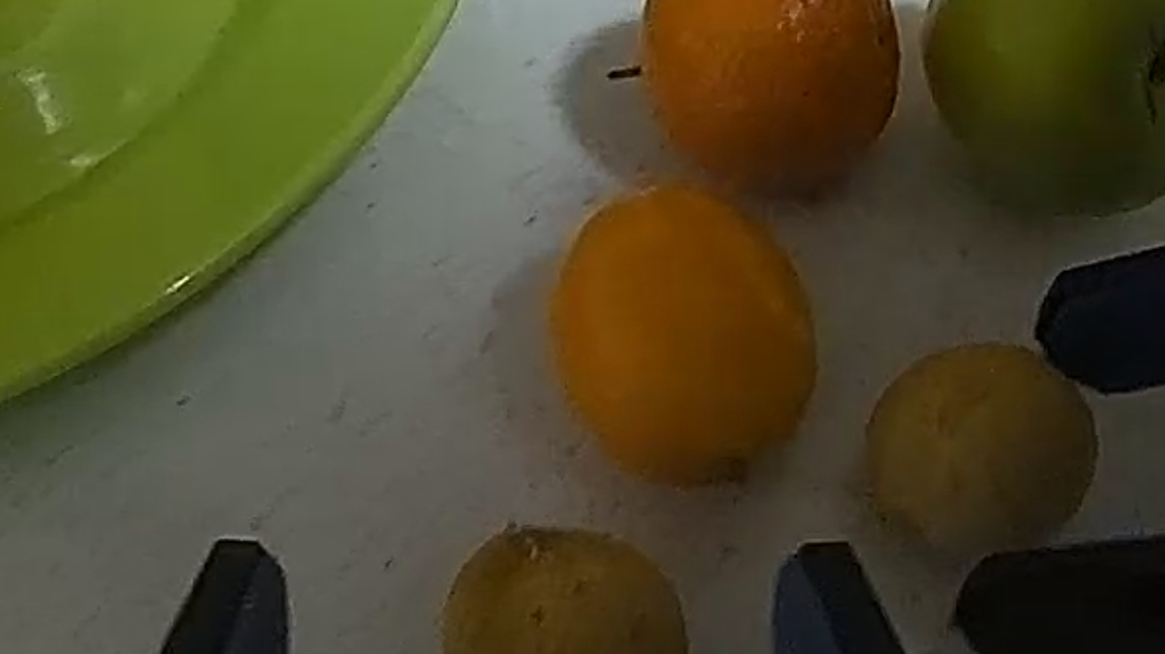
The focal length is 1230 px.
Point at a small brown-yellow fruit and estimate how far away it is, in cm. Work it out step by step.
Position in the image: (559, 627)
Opposite edges: (444, 644), (684, 644)
Size in pixels = 684 - 444 = 240 px
Real size ≈ 2.6 cm
Depth = focal length · real size / size in pixels = 1230 · 2.6 / 240 = 13.3 cm
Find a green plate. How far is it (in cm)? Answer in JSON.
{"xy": [171, 34], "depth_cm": 20.8}
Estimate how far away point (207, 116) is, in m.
0.186
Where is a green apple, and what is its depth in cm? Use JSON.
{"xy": [1078, 52], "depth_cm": 15.2}
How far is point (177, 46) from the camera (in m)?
0.206
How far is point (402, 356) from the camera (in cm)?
17.2
